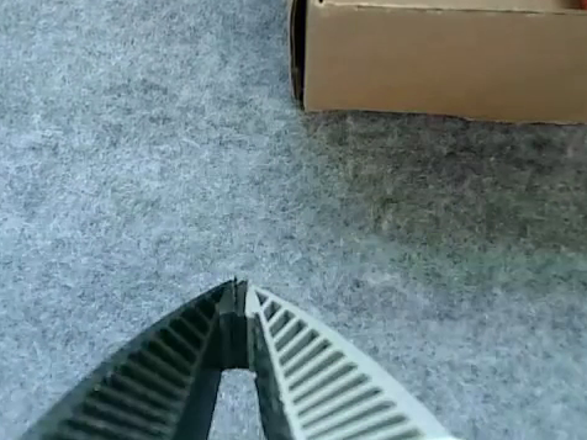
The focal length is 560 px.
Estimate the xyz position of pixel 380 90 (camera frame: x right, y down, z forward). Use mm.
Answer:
(23, -35, 149)

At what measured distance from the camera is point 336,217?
15.9 cm

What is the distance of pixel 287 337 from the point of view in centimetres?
10.7

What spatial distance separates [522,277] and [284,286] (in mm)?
65

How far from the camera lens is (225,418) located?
148 mm

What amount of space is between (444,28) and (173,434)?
0.10 m

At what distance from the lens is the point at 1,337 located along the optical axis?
15.2cm

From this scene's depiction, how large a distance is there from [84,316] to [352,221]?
0.261ft

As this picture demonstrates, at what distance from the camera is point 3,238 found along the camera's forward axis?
0.16m

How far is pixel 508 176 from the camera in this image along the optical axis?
6.39 inches

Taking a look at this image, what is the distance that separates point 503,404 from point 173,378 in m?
0.09

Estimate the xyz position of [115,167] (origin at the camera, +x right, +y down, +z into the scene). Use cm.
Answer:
(-5.3, -1.6, 16.3)

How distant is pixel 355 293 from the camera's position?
155 mm

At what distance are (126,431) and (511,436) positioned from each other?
0.345ft

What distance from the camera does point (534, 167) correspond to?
0.16 m

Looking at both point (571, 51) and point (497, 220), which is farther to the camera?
point (497, 220)

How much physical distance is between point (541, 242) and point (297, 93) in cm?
8.0

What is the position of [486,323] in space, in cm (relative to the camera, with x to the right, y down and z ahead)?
(5.2, 2.8, 15.3)

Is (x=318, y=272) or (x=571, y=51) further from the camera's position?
(x=318, y=272)

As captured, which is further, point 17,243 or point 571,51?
point 17,243

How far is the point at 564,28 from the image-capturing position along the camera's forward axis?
0.387 feet
